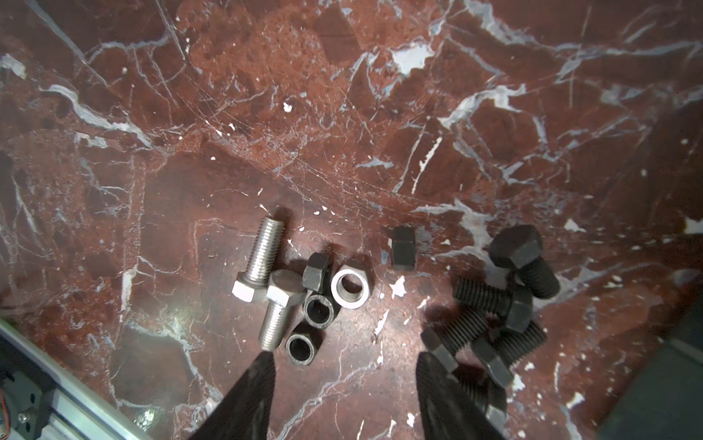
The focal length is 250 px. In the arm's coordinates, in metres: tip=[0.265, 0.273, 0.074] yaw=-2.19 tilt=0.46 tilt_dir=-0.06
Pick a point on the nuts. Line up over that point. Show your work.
Nuts: at (319, 308)
Where the gripper would land: (371, 298)
Error right in the picture ≈ -0.034 m
Error up in the picture ≈ -0.008 m
Picture right, in the arm's axes = (cos(yaw), sin(yaw)) = (cos(-2.19), sin(-2.19)) = (-0.580, -0.814)
Picture up, in the arm's axes = (-sin(yaw), cos(yaw)) = (0.814, -0.580)
Move = error right × picture right + error up × picture up = -0.034 × (-0.580, -0.814) + (-0.008) × (0.814, -0.580) = (0.013, 0.032) m
Target = tip + move = (0.265, 0.273) + (0.013, 0.032) = (0.278, 0.305) m
Length of the move = √(0.013² + 0.032²) = 0.035 m
Lined up before moving (within 0.02 m)? 0.035 ≥ 0.02, so no
